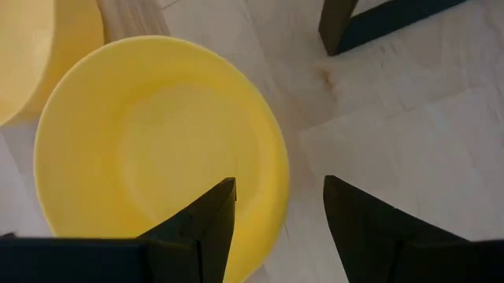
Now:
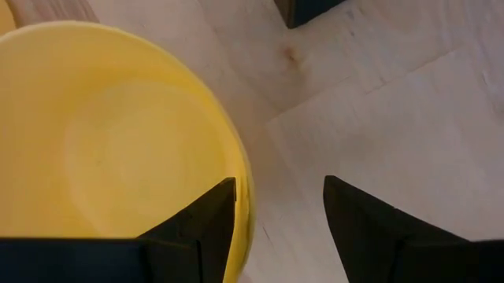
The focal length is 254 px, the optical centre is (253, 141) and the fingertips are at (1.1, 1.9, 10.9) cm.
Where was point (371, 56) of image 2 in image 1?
[396, 86]
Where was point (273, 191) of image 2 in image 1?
[298, 194]
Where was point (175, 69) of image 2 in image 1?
[228, 78]
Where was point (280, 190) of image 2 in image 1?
[304, 194]
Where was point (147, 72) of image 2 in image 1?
[206, 78]
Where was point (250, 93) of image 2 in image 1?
[287, 105]
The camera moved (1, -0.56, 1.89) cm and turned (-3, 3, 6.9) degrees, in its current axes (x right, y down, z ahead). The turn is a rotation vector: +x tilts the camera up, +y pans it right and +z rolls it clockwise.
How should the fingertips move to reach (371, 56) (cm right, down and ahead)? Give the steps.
In image 1: (396, 86)
Lens distortion: small
Corrected for the turn = (396, 86) rotated by (3, -3, -6.9) degrees = (373, 58)
Disparity in x = 373 − 371 = 2 px, too small to triangulate
Depth ≈ 11.0 cm
Right of the camera = (x − centre x) × depth ÷ focal length = (371 − 253) × 11.0 ÷ 254 = 5.1 cm
Down from the camera = (y − centre y) × depth ÷ focal length = (56 − 141) × 11.0 ÷ 254 = -3.7 cm
Offset = (right, down, depth) − fingertips = (5.1, -3.7, 11.0) − (1.1, 1.9, 10.9) = (4.0, -5.6, 0.1) cm
Would closing now pinch that exact spot? no
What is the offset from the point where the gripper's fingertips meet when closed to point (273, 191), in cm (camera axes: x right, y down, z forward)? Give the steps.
In image 1: (298, 194)
Lens distortion: small
Corrected for the turn = (298, 194) rotated by (3, -3, -6.9) degrees = (289, 175)
Disparity in x = 289 − 273 = 16 px
Pixels from centre = 289 − 253 = 36 px
Depth = (focal length × move right − pixels from centre × move ahead) ÷ disparity = (254 × 1 − 36 × 1.89) ÷ 16 = (254 − 68.04) ÷ 16 = 185.96 ÷ 16 = 11.6 cm
Right of the camera = (x − centre x) × depth ÷ focal length = (273 − 253) × 11.6 ÷ 254 = 0.9 cm
Down from the camera = (y − centre y) × depth ÷ focal length = (191 − 141) × 11.6 ÷ 254 = 2.3 cm
Offset = (right, down, depth) − fingertips = (0.9, 2.3, 11.6) − (1.1, 1.9, 10.9) = (-0.2, 0.4, 0.7) cm
Would closing now pinch that exact spot? yes
